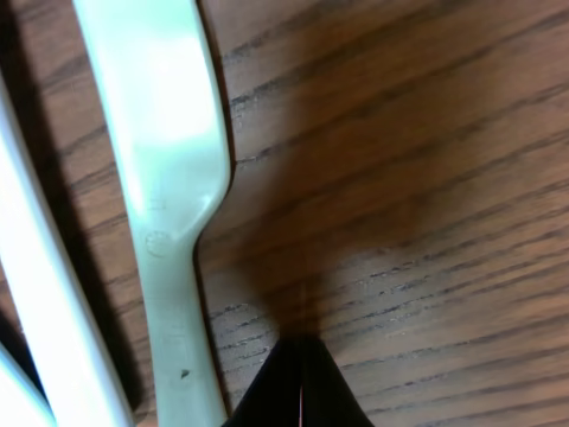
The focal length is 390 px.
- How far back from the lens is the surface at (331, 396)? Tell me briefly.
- The surface at (331, 396) sits about 6.3 centimeters away.
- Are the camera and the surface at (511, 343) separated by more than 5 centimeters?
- yes
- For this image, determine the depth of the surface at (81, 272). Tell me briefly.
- 9.0 centimeters, roughly.
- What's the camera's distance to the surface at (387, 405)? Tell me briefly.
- It's 10.2 centimeters away.
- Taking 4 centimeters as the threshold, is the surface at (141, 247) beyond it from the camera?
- yes
